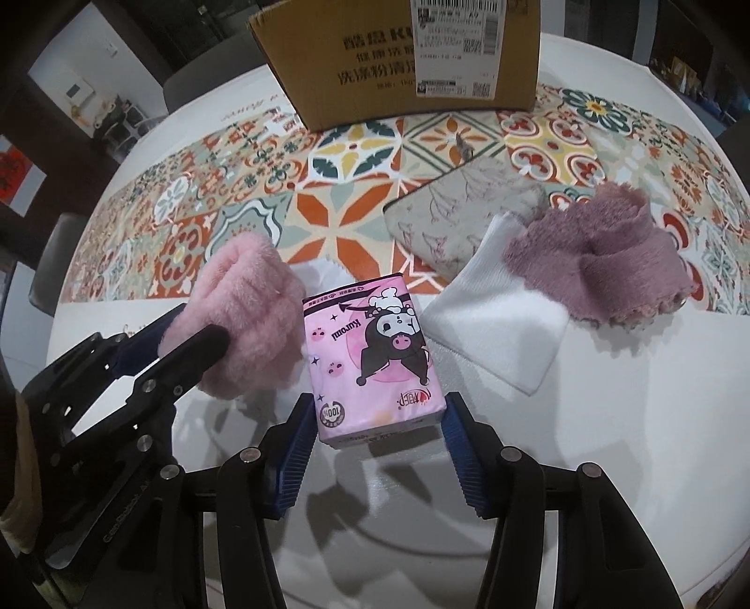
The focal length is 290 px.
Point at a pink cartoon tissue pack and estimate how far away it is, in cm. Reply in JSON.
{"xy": [376, 385], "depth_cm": 10.6}
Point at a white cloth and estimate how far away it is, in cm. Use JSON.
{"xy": [504, 326], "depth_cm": 15.2}
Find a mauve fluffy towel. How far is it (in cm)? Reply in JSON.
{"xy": [600, 256], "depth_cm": 11.8}
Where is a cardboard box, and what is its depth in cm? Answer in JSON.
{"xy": [326, 79], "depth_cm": 18.0}
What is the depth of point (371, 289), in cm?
13.0
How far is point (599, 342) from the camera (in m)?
0.135
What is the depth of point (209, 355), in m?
0.114
